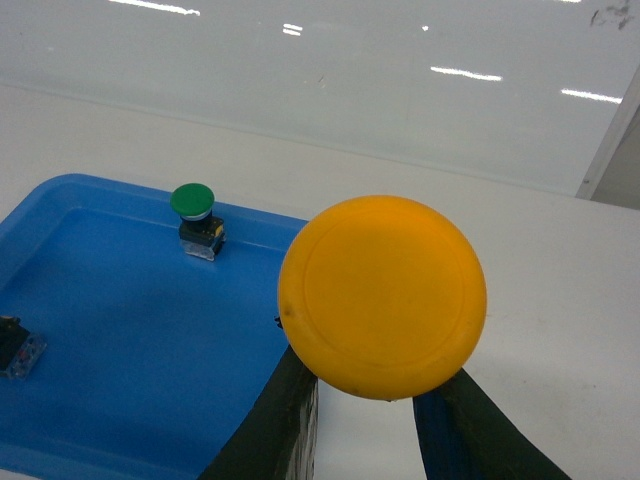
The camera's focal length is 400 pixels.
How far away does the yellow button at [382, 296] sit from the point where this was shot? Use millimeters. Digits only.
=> 69
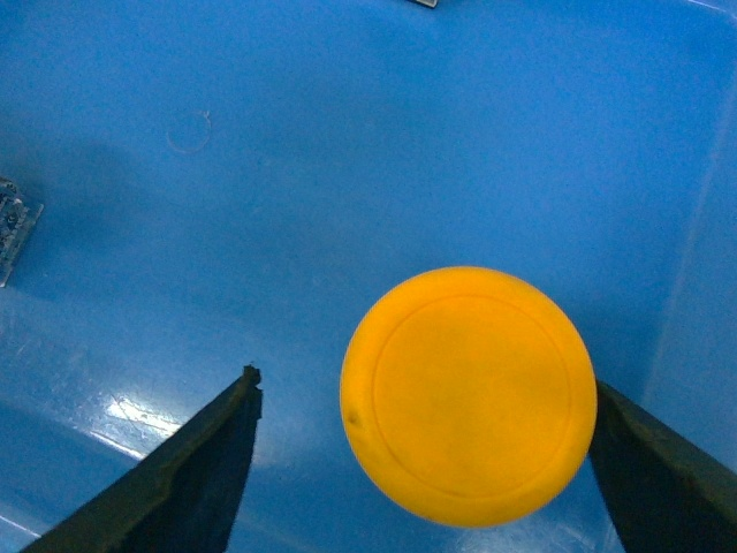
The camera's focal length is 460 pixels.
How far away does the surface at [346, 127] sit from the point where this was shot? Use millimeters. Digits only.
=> 158
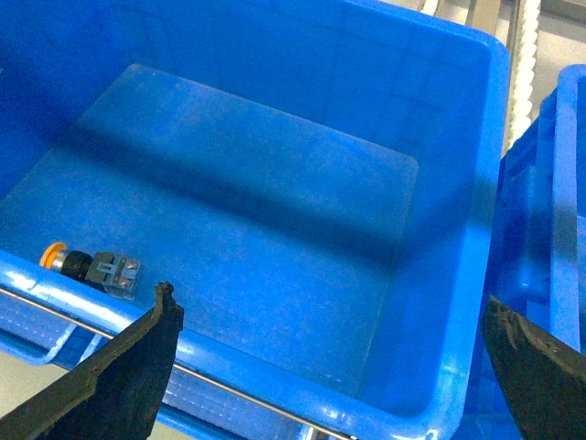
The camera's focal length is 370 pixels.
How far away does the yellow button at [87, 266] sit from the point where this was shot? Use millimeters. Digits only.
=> 311
